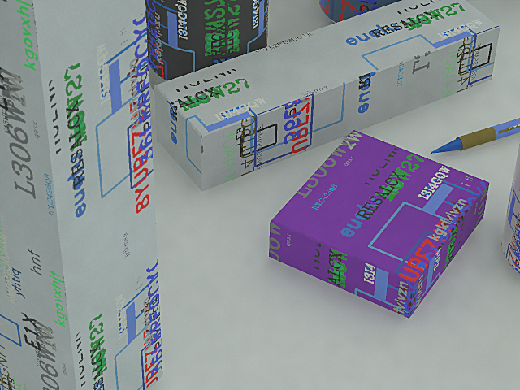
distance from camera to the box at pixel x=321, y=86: 70.6cm
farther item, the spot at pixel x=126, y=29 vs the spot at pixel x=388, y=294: the spot at pixel x=388, y=294
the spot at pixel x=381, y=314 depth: 63.6cm
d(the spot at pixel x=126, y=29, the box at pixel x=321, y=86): 25.0cm
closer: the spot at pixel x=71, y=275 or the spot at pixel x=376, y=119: the spot at pixel x=71, y=275
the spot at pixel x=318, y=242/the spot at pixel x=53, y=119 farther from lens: the spot at pixel x=318, y=242
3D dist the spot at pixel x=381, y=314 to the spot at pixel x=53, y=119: 23.8cm
